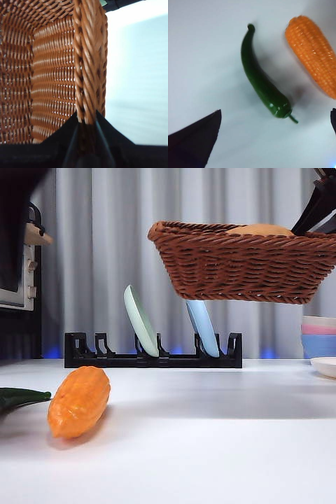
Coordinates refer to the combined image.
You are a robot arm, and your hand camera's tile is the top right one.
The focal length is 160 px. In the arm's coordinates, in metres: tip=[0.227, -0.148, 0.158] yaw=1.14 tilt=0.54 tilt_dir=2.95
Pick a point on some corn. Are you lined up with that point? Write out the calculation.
Corn: pixel (317, 59)
Where the gripper would land: (286, 112)
Error right in the image ≈ 0.043 m
Error up in the image ≈ 0.068 m
Image right, in the arm's axes = (cos(yaw), sin(yaw)) = (cos(1.14), sin(1.14)) = (0.418, 0.909)
Image up, in the arm's axes = (-sin(yaw), cos(yaw)) = (-0.909, 0.418)
Move = error right * image right + error up * image up = 0.043 * (0.418, 0.909) + 0.068 * (-0.909, 0.418) = (-0.044, 0.068) m
Target = tip + move = (0.227, -0.148) + (-0.044, 0.068) = (0.183, -0.080) m
Length of the move = sqrt((-0.044)^2 + 0.068^2) = 0.081 m
Lined up (within 0.02 m)? 0.081 >= 0.02, so no
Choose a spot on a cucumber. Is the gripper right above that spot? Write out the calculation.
Cucumber: pixel (263, 81)
Where the gripper would land: (286, 112)
Error right in the image ≈ -0.033 m
Error up in the image ≈ 0.043 m
Image right, in the arm's axes = (cos(yaw), sin(yaw)) = (cos(1.14), sin(1.14)) = (0.418, 0.909)
Image up, in the arm's axes = (-sin(yaw), cos(yaw)) = (-0.909, 0.418)
Move = error right * image right + error up * image up = -0.033 * (0.418, 0.909) + 0.043 * (-0.909, 0.418) = (-0.053, -0.012) m
Target = tip + move = (0.227, -0.148) + (-0.053, -0.012) = (0.174, -0.160) m
Length of the move = sqrt((-0.053)^2 + (-0.012)^2) = 0.054 m
Lined up (within 0.02 m)? 0.054 >= 0.02, so no
